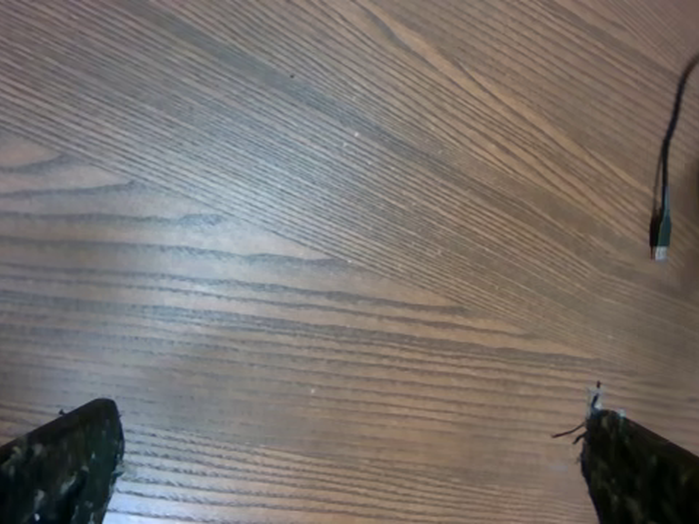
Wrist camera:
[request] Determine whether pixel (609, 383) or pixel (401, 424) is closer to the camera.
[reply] pixel (401, 424)
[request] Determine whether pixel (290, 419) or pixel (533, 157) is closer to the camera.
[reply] pixel (290, 419)
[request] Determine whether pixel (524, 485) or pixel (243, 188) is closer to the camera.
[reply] pixel (243, 188)
